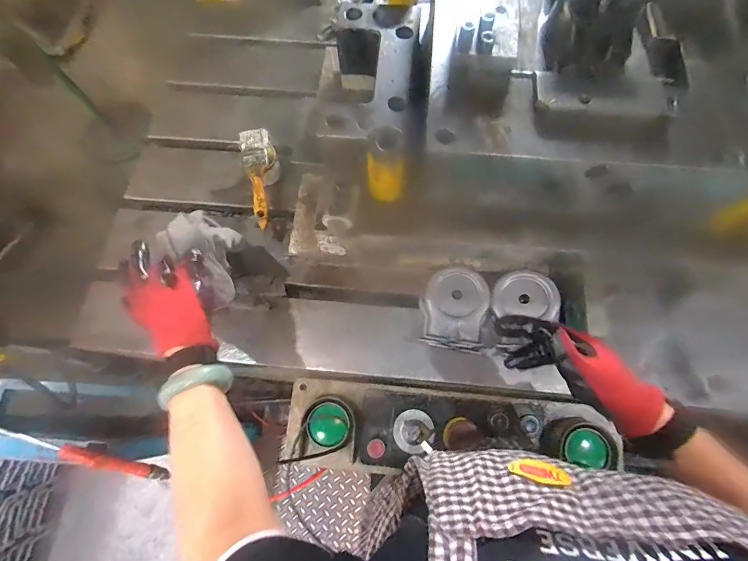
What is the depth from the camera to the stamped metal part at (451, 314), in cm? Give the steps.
Edge pixels: (455, 267), (455, 348)
True size parallel to the image plane ≈ 12.7 cm
Apparent size = 348 - 267 = 81 px
Focal length ≈ 370 px
Distance = focal length × true size / apparent size = 370 × 12.7 / 81 = 58.0 cm
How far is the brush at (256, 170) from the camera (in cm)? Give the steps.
Edge pixels: (244, 131), (264, 231)
True size parallel to the image plane ≈ 18.1 cm
Apparent size = √((264 - 244)² + (231 - 131)²) = 102 px
Distance = focal length × true size / apparent size = 370 × 18.1 / 102 = 65.7 cm
